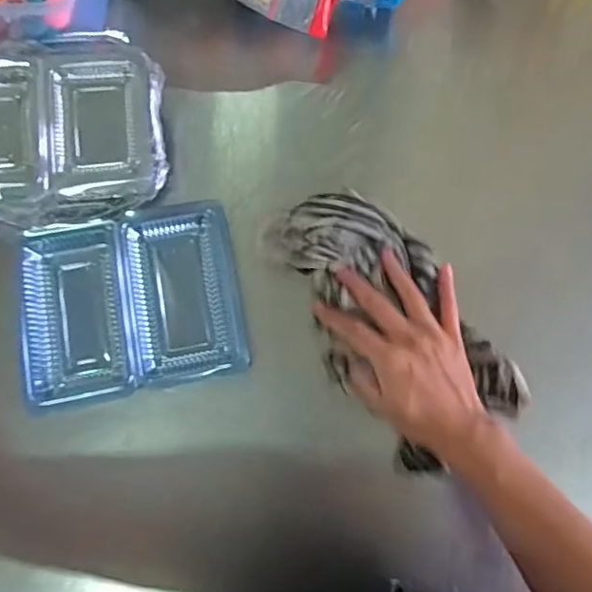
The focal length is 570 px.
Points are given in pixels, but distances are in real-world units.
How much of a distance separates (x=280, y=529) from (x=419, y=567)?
0.407 metres

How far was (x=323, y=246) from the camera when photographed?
494 mm

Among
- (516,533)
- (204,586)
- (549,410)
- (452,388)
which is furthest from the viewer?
(204,586)

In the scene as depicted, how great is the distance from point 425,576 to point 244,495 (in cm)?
40.2

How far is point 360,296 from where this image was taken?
47.8 cm

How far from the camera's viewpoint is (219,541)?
80.8 centimetres

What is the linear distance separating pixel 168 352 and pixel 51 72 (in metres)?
0.259

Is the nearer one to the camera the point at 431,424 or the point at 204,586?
the point at 431,424

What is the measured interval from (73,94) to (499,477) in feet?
1.523

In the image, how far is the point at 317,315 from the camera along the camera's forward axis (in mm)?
494

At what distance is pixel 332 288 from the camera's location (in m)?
0.487

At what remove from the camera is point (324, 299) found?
1.602ft

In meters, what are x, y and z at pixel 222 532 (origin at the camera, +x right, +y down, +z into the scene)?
(-0.097, 0.322, 0.810)

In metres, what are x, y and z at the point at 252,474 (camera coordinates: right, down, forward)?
(-0.058, 0.250, 0.829)

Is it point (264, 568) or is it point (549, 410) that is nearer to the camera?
point (549, 410)

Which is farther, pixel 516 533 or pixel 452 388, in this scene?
pixel 452 388

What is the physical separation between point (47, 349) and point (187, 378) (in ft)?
0.402

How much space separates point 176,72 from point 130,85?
0.169m

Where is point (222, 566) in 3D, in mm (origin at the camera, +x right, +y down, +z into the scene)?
(-96, 367, 809)

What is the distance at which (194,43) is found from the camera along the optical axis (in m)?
0.622

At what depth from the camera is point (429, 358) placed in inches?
17.66

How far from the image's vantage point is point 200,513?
31.37 inches

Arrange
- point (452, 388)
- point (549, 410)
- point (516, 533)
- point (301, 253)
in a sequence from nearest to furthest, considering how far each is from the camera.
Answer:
point (516, 533) < point (452, 388) < point (301, 253) < point (549, 410)
